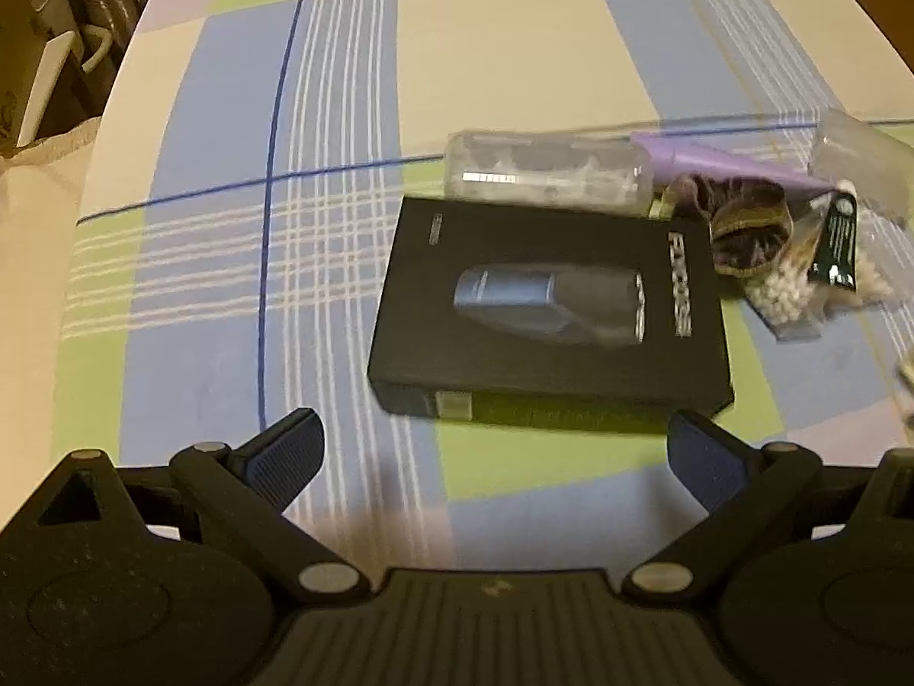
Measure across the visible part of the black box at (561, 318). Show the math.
Physical span ≈ 12.6 cm
Endpoints: (381, 303), (723, 333)
Apparent span = √((723 − 381)² + (333 − 303)²) = 343 px
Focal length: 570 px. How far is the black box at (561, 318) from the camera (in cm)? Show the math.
Depth = focal length × physical span ÷ apparent span = 570 × 12.6 ÷ 343 = 20.9 cm
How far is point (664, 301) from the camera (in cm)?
20.5
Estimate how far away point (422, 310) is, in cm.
20.2
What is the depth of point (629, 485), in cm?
21.3
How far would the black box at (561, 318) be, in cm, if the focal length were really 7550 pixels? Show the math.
Depth = focal length × physical span ÷ apparent span = 7550 × 12.6 ÷ 343 = 277.3 cm
